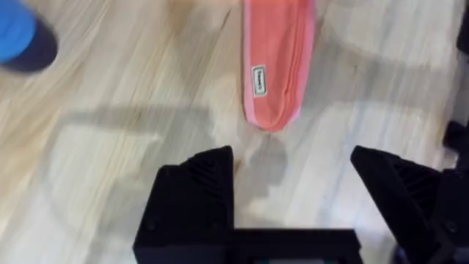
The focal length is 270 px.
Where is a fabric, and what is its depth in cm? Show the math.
Pixel: (279, 19)
Edges: (244, 65), (308, 65)
Size in the image = 308 - 244 = 64 px
Physical size ≈ 7.9 cm
Distance = focal length · physical size / size in the image = 270 · 7.9 / 64 = 33.3 cm
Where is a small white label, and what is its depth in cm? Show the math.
Pixel: (259, 69)
Edges: (258, 66), (260, 96)
Size in the image = √((260 - 258)² + (96 - 66)²) = 30 px
Physical size ≈ 3.8 cm
Distance = focal length · physical size / size in the image = 270 · 3.8 / 30 = 34.2 cm
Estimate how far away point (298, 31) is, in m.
0.308
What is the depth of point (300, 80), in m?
0.309
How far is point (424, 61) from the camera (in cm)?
44.3
